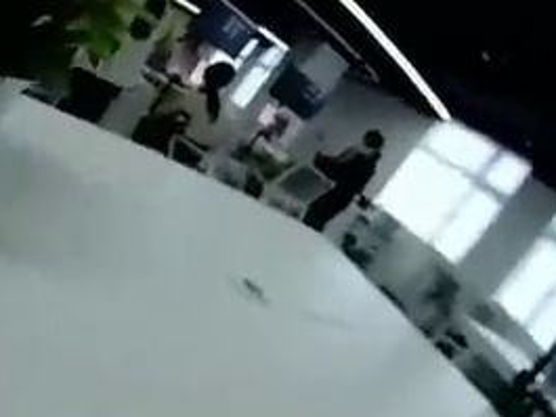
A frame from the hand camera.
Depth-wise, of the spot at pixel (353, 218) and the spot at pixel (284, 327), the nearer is the spot at pixel (284, 327).
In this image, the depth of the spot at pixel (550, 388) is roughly 97 cm.
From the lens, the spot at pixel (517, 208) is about 469 cm away.
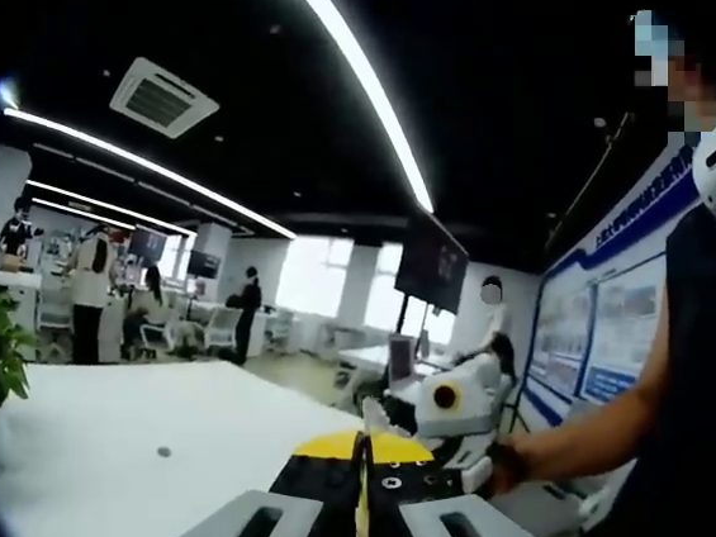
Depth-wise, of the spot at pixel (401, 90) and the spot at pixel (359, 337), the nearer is the spot at pixel (401, 90).
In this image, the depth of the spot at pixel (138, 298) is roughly 218 cm.
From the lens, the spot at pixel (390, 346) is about 104 cm away.
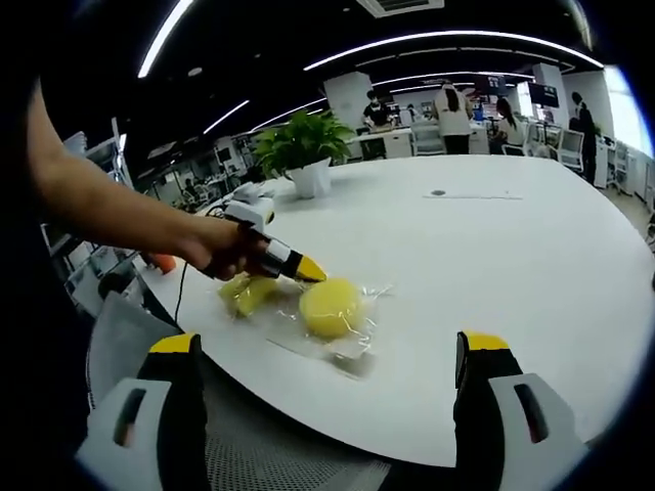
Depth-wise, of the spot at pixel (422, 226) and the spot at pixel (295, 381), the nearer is the spot at pixel (295, 381).
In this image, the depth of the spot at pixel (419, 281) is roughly 29 cm.
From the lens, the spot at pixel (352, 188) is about 78 cm away.
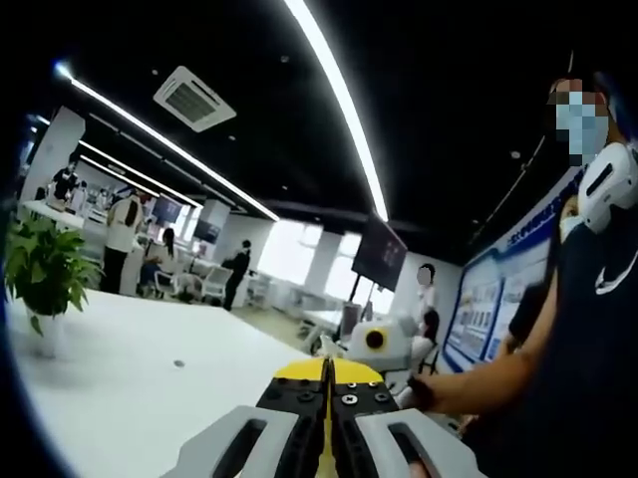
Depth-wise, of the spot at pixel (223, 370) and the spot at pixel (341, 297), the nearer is the spot at pixel (223, 370).
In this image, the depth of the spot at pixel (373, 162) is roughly 207 cm.
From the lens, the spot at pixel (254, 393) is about 54 cm away.
